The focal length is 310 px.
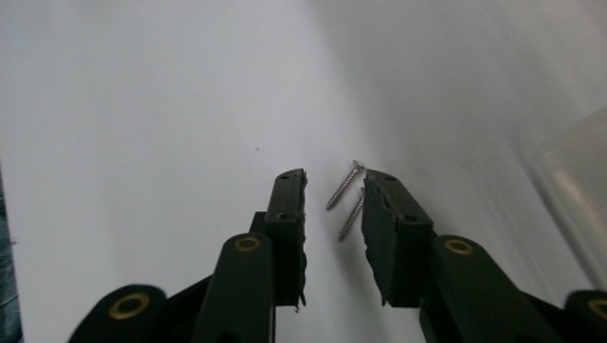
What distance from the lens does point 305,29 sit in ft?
0.53

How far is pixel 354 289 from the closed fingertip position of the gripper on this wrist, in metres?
0.05

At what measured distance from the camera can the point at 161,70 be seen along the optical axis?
0.17m

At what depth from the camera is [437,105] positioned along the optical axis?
143mm

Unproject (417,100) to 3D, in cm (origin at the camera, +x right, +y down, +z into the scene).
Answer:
(5.3, -3.3, 14.5)

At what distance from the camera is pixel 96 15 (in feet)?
0.61

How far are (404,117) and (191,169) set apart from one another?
105 millimetres

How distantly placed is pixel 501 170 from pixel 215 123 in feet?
0.44

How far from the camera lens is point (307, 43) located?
0.525 feet

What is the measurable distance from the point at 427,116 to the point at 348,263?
0.247ft

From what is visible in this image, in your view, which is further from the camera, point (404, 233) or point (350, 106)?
point (350, 106)

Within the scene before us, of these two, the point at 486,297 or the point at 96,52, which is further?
the point at 96,52

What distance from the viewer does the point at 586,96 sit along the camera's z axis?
0.441ft

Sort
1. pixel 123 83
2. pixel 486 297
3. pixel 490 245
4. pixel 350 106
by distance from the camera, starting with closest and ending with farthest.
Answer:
pixel 486 297 → pixel 490 245 → pixel 350 106 → pixel 123 83

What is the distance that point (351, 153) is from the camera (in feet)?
0.47

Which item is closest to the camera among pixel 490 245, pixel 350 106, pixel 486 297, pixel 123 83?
pixel 486 297

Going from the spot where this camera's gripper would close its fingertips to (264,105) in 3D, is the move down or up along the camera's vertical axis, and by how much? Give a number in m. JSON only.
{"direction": "up", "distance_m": 0.040}

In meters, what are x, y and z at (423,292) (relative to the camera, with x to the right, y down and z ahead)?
(0.029, 0.029, 0.075)

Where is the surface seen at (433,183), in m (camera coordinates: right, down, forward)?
(0.056, 0.005, 0.135)

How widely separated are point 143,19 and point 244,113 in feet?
0.29

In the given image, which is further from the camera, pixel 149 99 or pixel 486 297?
pixel 149 99

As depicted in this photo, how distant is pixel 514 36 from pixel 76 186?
228 millimetres

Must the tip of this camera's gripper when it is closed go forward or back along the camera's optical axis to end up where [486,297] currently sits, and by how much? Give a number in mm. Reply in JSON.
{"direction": "back", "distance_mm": 59}

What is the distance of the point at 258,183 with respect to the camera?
14.6 cm

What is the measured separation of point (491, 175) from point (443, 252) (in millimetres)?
85

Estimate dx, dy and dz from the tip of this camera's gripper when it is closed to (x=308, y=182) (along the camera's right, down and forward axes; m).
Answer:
(-0.006, -0.002, 0.030)

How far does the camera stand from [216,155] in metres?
0.15
